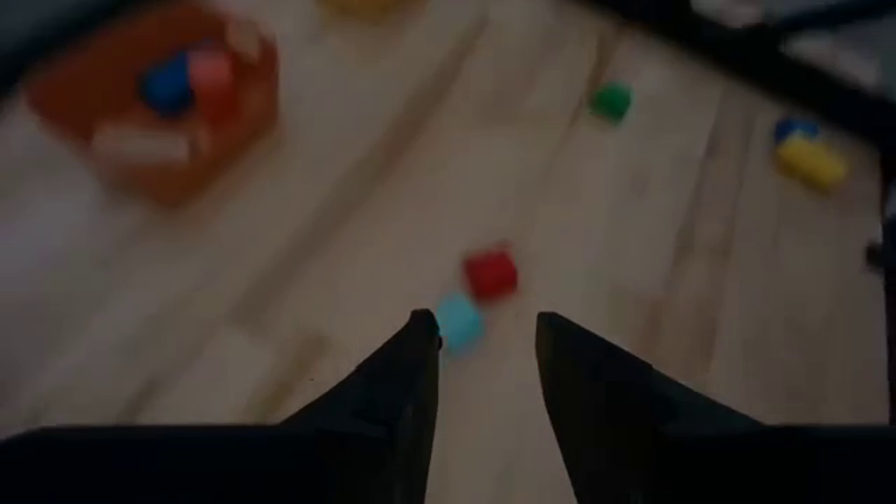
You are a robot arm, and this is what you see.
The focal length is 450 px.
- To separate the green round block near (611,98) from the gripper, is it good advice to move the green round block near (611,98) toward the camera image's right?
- yes
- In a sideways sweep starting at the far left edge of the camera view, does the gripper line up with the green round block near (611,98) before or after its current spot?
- after
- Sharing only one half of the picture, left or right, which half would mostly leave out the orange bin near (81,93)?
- right
